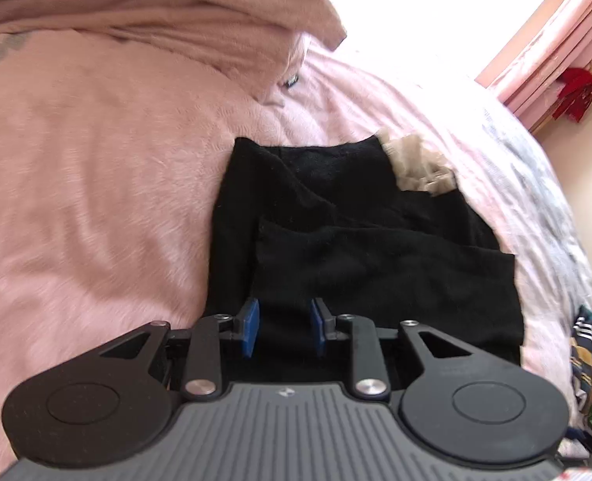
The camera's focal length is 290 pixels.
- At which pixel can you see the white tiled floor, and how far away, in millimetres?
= no white tiled floor in this image
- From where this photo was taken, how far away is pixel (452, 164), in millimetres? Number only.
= 428
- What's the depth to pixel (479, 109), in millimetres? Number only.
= 710
